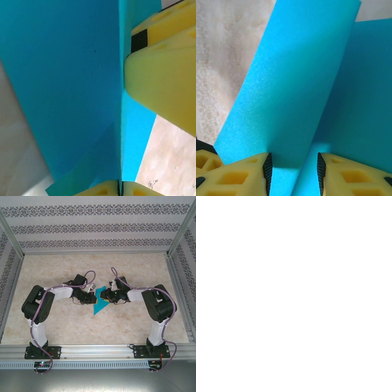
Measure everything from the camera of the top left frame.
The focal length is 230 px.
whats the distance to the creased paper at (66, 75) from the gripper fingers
roughly 54 mm

